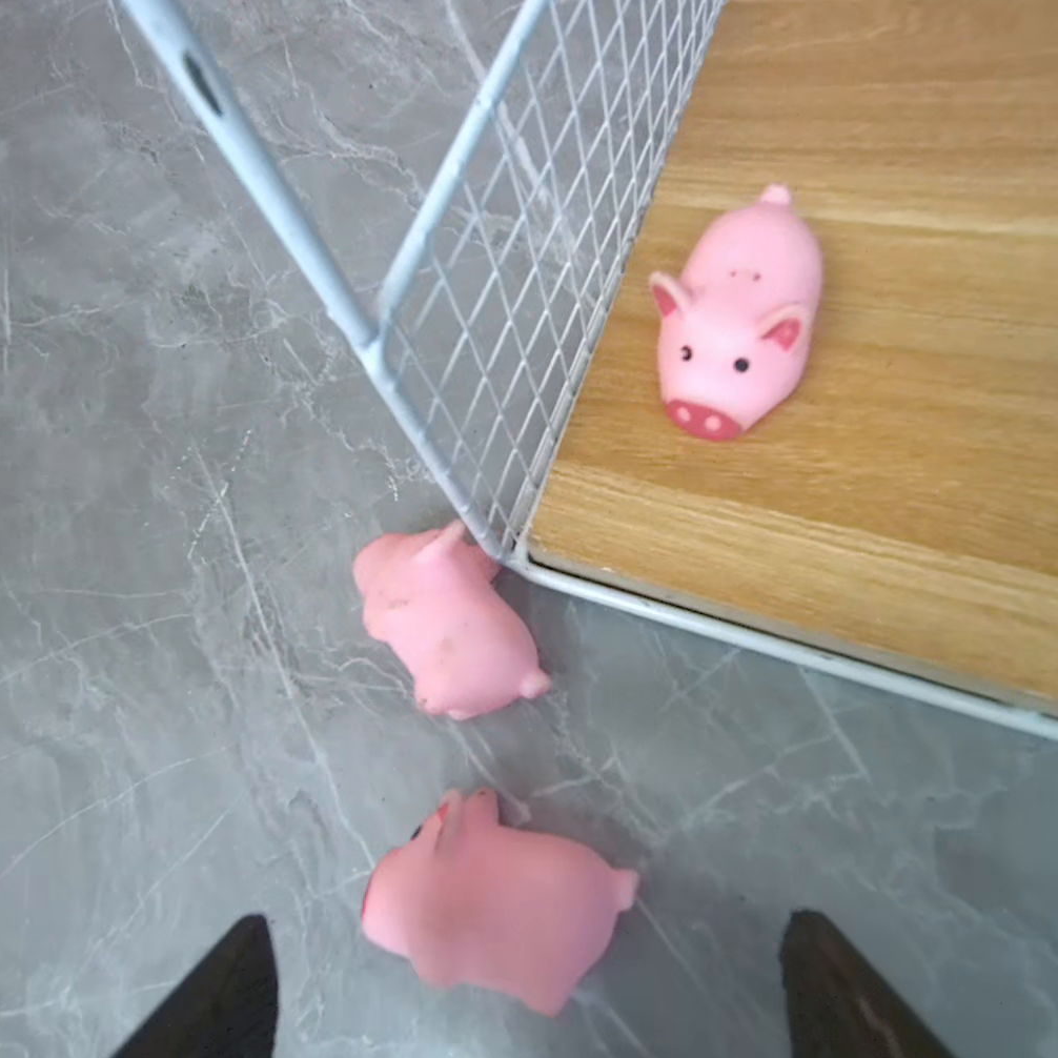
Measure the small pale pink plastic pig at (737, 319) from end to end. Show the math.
True size ≈ 4.1 cm
Opposite edges: (661, 384), (820, 251)
Size in pixels = √((820 − 661)² + (384 − 251)²) = 207 px
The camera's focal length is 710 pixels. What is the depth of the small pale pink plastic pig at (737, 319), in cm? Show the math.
Distance = focal length × true size ÷ size in pixels = 710 × 4.1 ÷ 207 = 14.1 cm
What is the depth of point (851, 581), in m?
0.142
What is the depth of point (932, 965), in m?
0.127
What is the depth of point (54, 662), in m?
0.204
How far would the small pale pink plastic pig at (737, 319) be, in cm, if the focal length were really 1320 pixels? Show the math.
Distance = focal length × true size ÷ size in pixels = 1320 × 4.1 ÷ 207 = 26.1 cm
